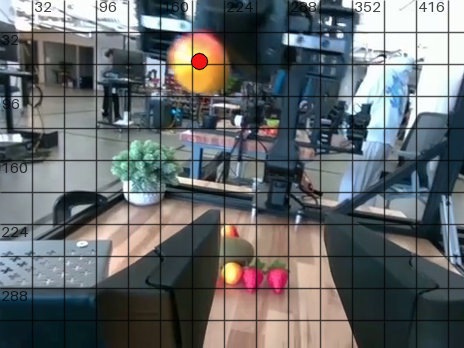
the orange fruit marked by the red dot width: 3.4 centimetres
